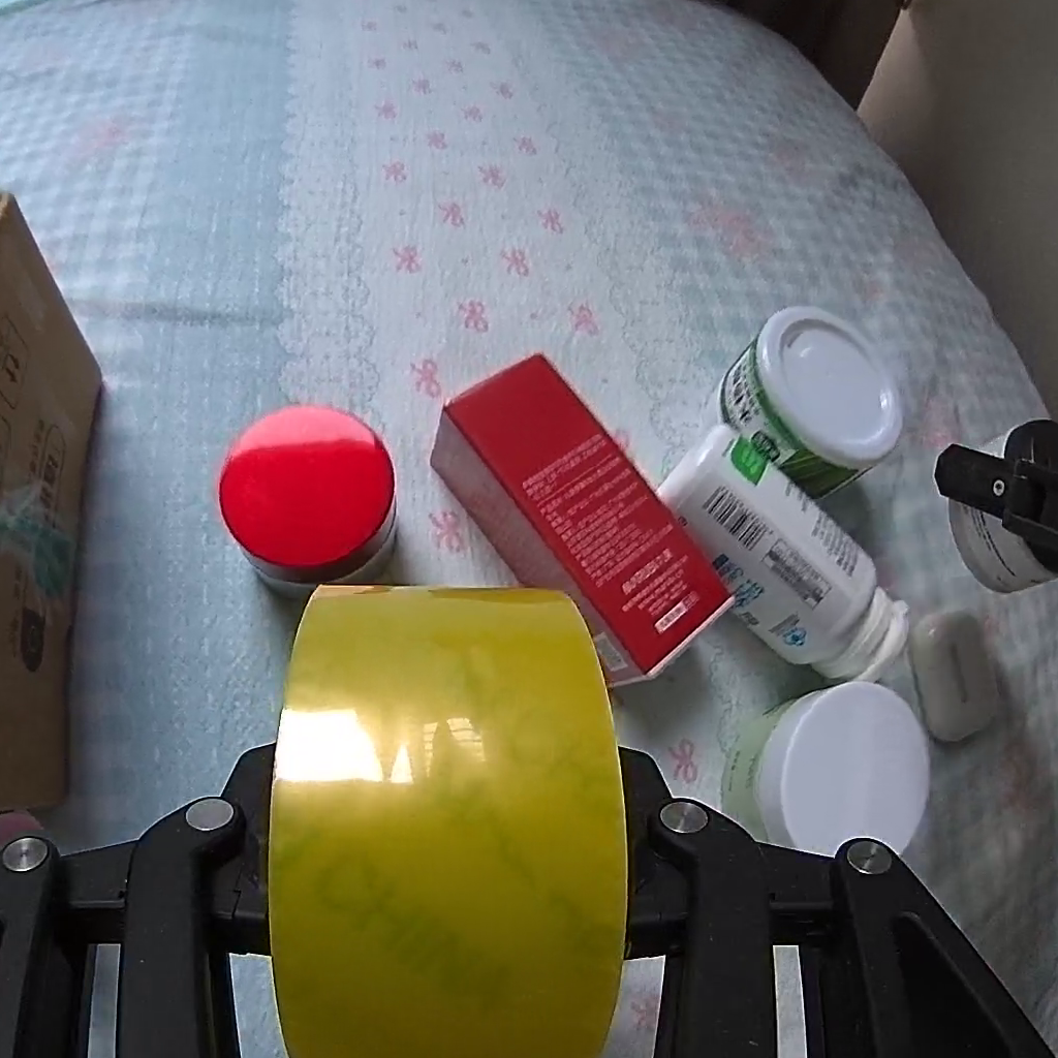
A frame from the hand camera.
which direction does the green-labelled tub @ column 821, row 411 need to be dragged to reach the red carton @ column 584, row 535, right or left? Answer: Left
Which way must the red carton @ column 584, row 535 move to reach the small white case @ column 956, row 675, left or right? Answer: Right
Reply with right or left: which side of the wide yellow tape roll is the white-lidded jar @ column 847, row 773 on in the image? Answer: Right
Can you tell whether the wide yellow tape roll is farther from the camera or closer to it than the green-labelled tub @ column 821, row 411? Answer: Closer
To be at the small white case @ column 956, row 675, must the wide yellow tape roll go farther from the camera or closer to it? Answer: Farther
If the red-lidded jar @ column 307, row 499 were picked up and set down at the green-labelled tub @ column 821, row 411, which way would it have moved across the image: left or right? Answer: Right
